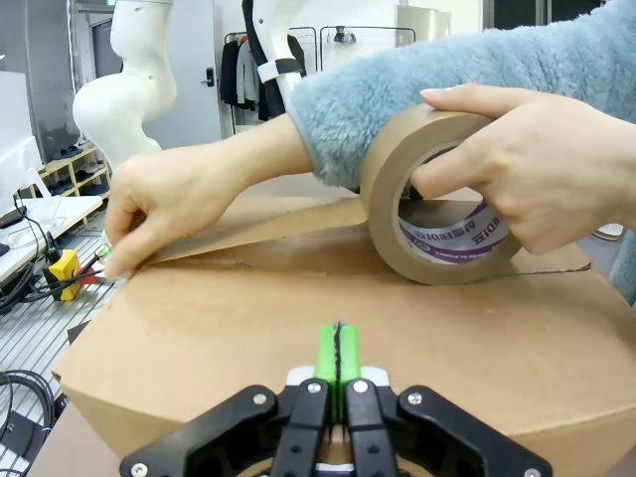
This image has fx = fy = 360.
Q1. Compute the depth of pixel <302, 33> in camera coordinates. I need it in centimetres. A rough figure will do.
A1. About 335 centimetres.

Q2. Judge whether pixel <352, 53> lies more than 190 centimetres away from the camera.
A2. Yes.

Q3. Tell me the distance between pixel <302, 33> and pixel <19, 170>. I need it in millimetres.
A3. About 3451 millimetres.

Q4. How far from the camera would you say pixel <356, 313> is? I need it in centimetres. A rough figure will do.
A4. About 18 centimetres.

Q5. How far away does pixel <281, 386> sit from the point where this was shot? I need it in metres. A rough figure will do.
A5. About 0.14 metres.

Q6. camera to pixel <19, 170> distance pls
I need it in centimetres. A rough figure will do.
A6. About 70 centimetres.

